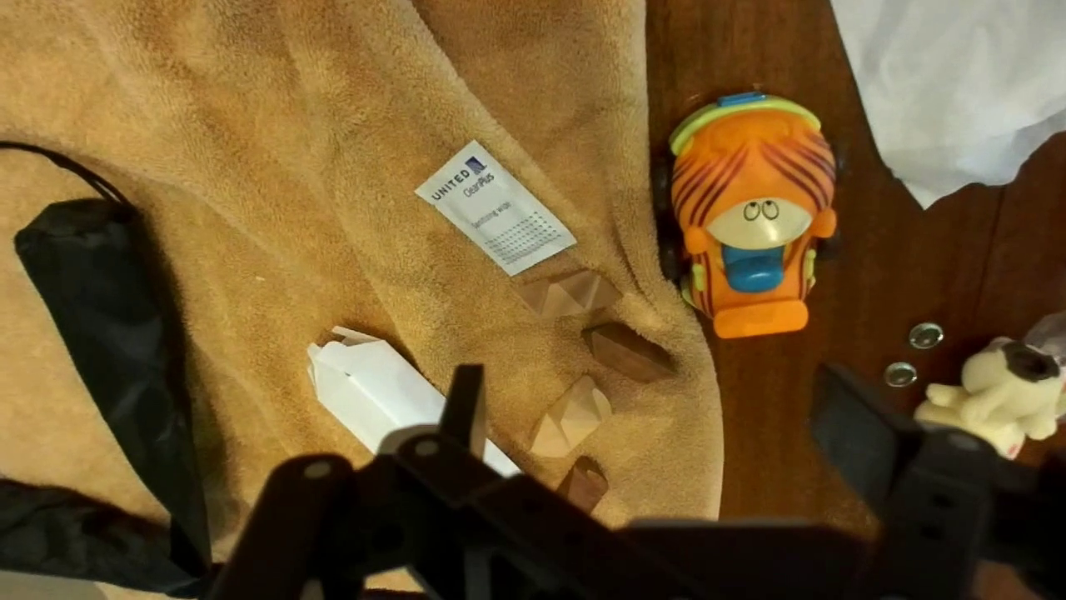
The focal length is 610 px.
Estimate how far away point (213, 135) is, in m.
0.34
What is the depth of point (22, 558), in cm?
52.1
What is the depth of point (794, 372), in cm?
41.0
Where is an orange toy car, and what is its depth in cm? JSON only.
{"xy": [749, 182], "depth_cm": 29.1}
